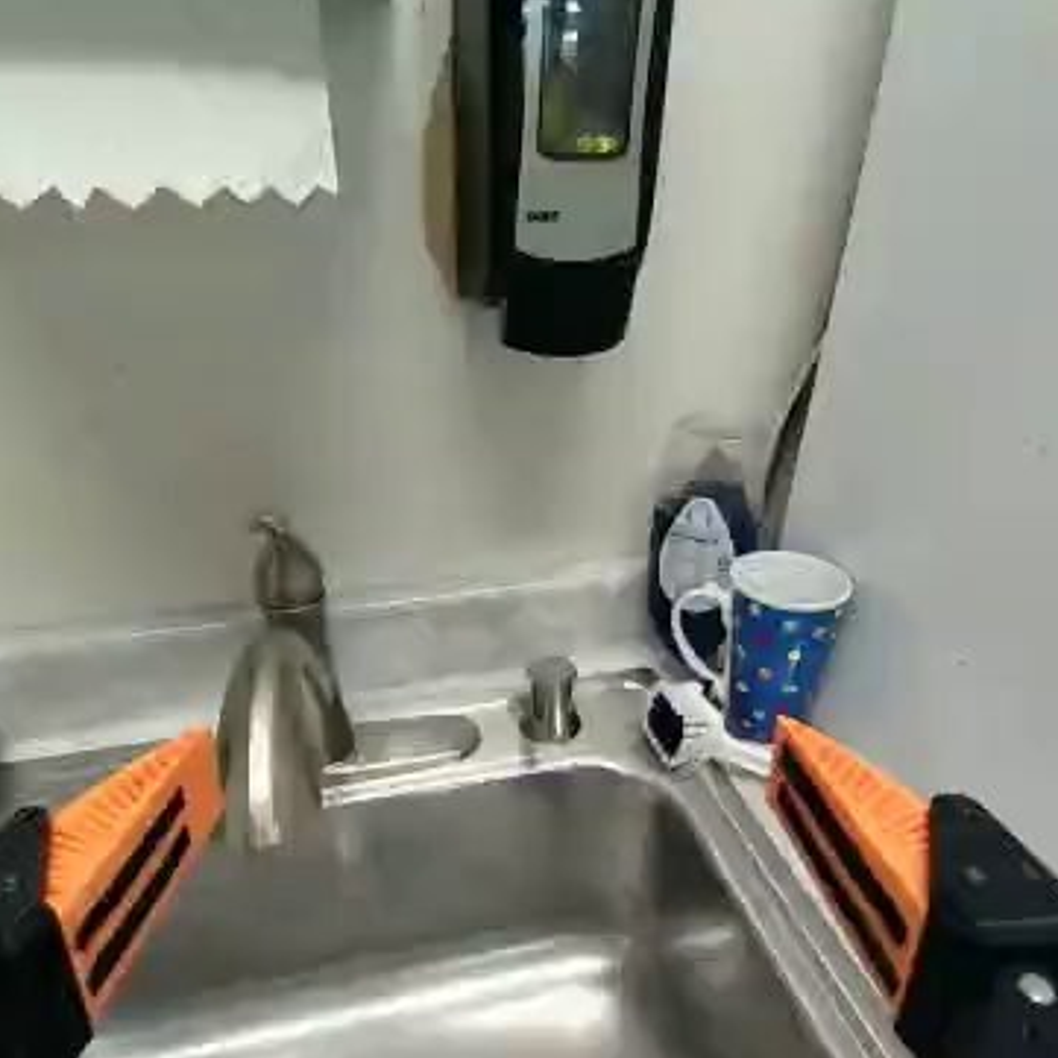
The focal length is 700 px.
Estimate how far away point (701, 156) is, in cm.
50.5
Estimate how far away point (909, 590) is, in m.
0.481
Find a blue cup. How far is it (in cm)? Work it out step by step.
Location: (783, 602)
Edge pixels: (703, 679), (850, 589)
Span in the image = √((850 − 703)² + (679 − 589)²) = 172 px
True span ≈ 13.8 cm
Depth = focal length × true span / span in the image = 700 × 13.8 / 172 = 56.2 cm
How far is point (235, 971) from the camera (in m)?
0.567
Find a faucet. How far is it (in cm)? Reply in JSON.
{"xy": [279, 734], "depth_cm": 32.4}
